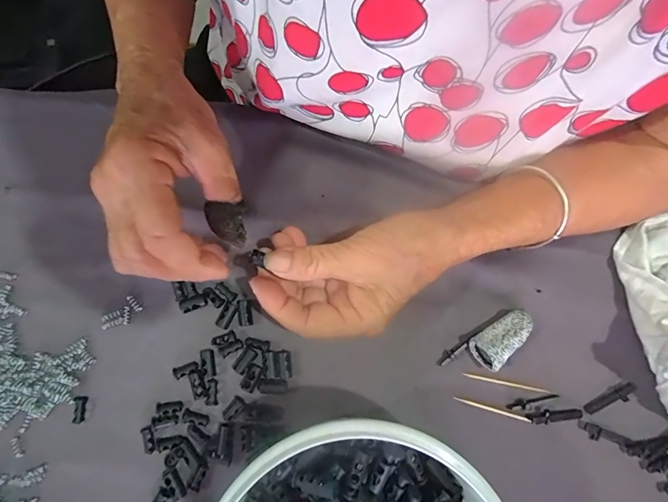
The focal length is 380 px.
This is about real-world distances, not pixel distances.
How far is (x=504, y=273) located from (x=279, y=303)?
16.7 cm

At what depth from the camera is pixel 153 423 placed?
0.262 metres

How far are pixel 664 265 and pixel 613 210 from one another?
0.073 m

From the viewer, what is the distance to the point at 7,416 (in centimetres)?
26.1

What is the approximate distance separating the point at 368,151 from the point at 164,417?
0.783ft

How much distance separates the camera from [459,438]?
267 millimetres

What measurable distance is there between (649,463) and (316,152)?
319 mm

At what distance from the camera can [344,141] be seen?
11.69 inches

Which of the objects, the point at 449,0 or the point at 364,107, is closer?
the point at 449,0

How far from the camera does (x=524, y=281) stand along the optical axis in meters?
0.282

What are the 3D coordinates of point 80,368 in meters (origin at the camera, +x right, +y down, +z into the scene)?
(-0.177, 0.082, 0.269)

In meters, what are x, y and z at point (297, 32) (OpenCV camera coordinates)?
(-0.020, -0.121, 0.213)

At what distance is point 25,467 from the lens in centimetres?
25.6

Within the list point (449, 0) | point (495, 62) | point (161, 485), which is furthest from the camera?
point (161, 485)

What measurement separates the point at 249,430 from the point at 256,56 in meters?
0.249

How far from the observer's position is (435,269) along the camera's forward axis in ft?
0.769

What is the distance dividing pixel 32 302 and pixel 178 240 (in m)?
0.171

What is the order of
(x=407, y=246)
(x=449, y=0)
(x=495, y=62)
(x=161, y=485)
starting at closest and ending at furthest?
(x=449, y=0)
(x=495, y=62)
(x=407, y=246)
(x=161, y=485)

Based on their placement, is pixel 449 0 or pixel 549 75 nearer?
pixel 449 0

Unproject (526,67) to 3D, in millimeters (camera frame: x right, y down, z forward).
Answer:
(96, -91, 192)

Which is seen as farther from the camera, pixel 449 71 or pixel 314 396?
pixel 314 396

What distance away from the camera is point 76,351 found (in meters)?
0.270

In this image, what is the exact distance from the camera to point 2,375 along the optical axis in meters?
0.266
